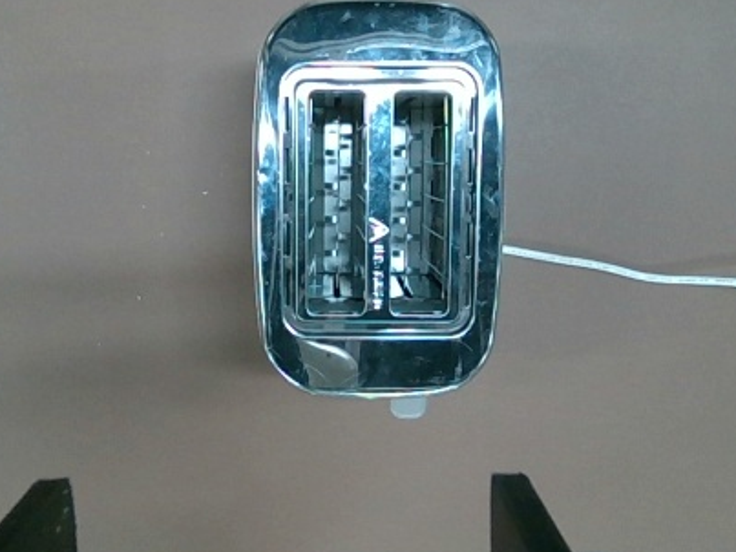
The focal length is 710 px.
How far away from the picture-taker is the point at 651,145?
62.2 centimetres

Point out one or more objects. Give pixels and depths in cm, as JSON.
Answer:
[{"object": "toaster", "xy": [380, 229], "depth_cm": 44.0}]

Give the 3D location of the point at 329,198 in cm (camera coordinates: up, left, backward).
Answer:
(5.5, 2.7, -49.1)

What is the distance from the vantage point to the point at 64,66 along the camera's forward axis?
1.918 feet

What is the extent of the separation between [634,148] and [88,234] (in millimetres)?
484

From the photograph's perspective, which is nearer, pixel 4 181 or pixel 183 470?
pixel 4 181

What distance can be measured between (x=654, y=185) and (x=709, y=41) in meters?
0.13

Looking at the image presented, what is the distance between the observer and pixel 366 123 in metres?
0.43

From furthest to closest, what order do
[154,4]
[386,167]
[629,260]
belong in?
[629,260], [154,4], [386,167]

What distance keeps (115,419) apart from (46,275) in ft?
0.47

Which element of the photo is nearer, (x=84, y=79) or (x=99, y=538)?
(x=84, y=79)

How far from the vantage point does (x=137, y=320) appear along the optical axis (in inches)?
24.60

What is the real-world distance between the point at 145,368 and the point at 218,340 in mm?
71

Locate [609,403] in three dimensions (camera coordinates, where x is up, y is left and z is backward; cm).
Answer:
(-11.4, -21.7, -65.9)

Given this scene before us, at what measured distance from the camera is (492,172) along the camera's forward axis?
0.44 meters

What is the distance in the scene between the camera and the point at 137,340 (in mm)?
628

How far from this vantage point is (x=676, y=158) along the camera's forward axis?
2.049 ft

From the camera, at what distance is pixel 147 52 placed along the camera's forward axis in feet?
1.92
